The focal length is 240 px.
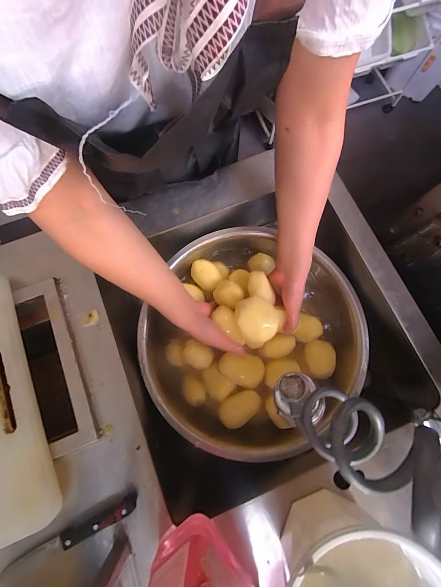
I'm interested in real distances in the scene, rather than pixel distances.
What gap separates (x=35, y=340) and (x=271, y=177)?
1.563 ft

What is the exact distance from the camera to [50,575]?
35.3cm

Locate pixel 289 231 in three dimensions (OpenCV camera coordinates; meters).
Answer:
(0.105, -0.095, 0.364)

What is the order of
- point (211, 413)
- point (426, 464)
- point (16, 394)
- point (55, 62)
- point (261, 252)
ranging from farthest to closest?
point (261, 252) > point (211, 413) > point (16, 394) > point (55, 62) > point (426, 464)

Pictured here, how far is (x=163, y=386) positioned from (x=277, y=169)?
0.39 m

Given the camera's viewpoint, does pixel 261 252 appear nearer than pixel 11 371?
No

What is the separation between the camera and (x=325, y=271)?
0.47 metres

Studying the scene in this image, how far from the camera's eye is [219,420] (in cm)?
43.7

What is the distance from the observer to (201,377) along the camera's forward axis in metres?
0.46

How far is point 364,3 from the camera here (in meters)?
0.18

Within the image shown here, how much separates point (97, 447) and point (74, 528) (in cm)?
8.8

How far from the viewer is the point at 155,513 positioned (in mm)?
321

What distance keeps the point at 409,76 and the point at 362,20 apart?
1560 mm

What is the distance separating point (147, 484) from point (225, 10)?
449mm

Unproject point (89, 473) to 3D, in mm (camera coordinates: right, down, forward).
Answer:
(-179, 246, 336)

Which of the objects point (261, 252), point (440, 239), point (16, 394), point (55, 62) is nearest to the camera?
point (55, 62)

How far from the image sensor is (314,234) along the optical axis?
1.207ft

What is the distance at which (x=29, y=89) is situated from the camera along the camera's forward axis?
0.468 ft

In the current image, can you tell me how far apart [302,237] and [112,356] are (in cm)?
33.5

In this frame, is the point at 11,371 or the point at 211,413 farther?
the point at 211,413

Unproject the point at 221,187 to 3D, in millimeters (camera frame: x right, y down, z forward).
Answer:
(2, -184, 418)

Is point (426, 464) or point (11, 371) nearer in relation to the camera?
point (426, 464)

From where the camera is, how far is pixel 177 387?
0.44 meters
